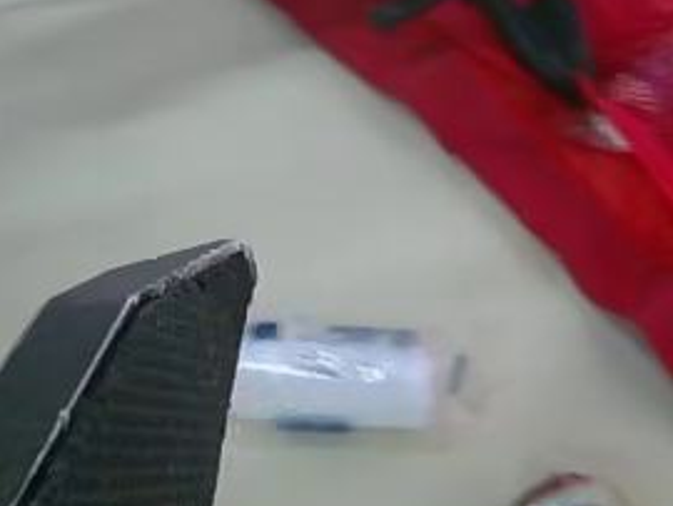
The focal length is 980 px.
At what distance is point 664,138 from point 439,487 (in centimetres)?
18.6

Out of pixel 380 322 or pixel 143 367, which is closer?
pixel 143 367

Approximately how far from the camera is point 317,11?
0.486m

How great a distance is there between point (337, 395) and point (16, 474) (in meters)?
0.273

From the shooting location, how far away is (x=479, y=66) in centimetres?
43.4

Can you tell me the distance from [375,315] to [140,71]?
18.3 centimetres

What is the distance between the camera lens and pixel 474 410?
0.330 meters

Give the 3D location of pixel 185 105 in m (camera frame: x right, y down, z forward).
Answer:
(-0.066, -0.066, 0.450)

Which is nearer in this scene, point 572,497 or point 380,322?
point 572,497

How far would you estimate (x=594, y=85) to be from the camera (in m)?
0.409

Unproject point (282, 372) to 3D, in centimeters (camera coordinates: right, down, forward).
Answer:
(-1.7, 4.0, 33.7)

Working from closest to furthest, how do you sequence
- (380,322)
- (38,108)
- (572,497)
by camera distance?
(572,497) < (380,322) < (38,108)

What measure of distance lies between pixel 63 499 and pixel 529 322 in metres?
0.302

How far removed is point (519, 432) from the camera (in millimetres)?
322

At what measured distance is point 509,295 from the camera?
365 mm

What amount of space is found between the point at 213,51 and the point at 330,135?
3.30 inches

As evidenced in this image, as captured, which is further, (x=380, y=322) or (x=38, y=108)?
(x=38, y=108)

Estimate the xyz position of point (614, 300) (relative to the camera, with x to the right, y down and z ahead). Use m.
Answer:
(0.103, 0.018, 0.353)

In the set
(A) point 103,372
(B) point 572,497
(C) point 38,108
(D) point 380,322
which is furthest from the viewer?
(C) point 38,108

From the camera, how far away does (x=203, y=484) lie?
90mm

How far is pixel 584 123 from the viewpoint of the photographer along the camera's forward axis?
1.329 feet

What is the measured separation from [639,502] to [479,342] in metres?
0.081

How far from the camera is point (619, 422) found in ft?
1.058
